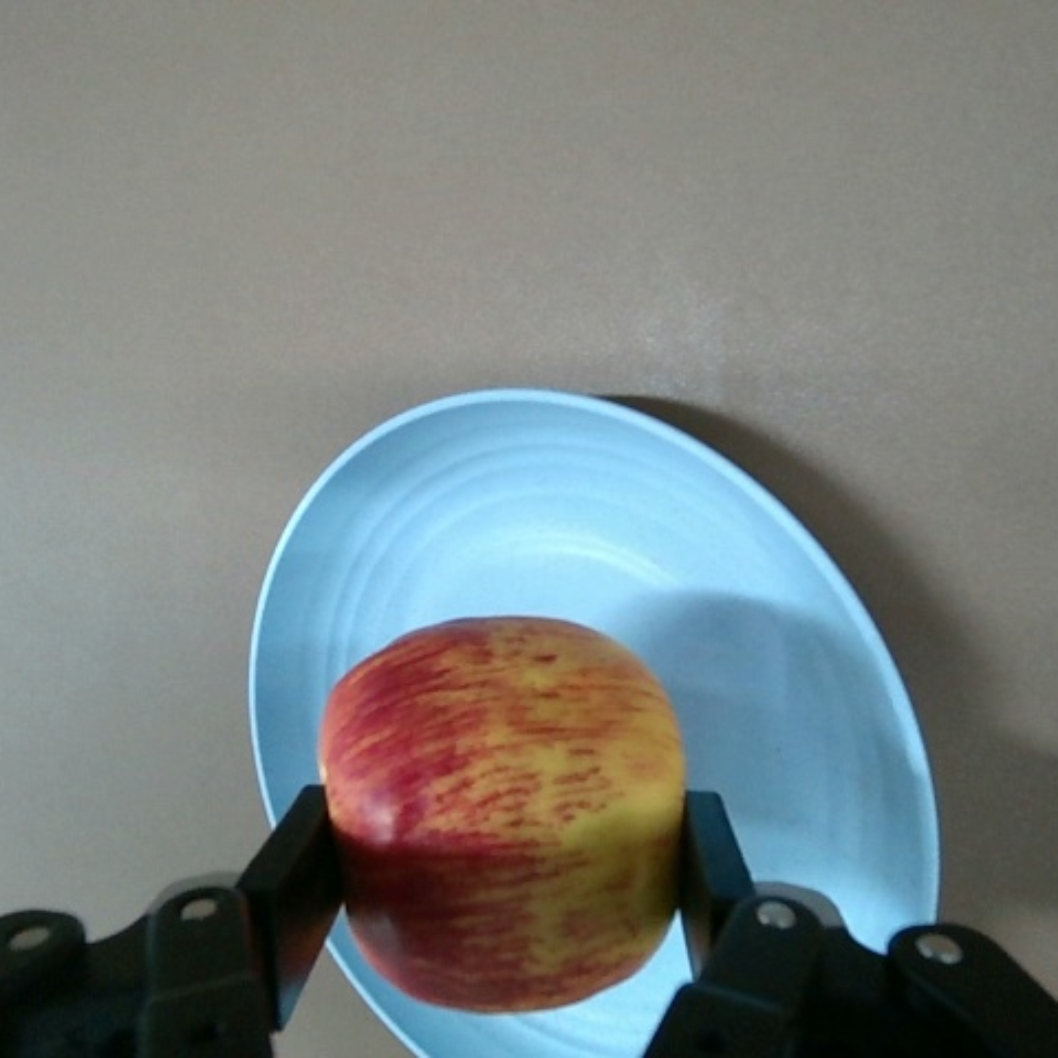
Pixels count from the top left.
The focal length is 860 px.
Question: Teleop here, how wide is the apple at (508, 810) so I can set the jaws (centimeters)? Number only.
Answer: 5.7

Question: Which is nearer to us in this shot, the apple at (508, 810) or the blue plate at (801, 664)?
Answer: apple

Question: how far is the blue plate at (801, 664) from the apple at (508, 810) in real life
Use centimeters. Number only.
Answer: 8.5

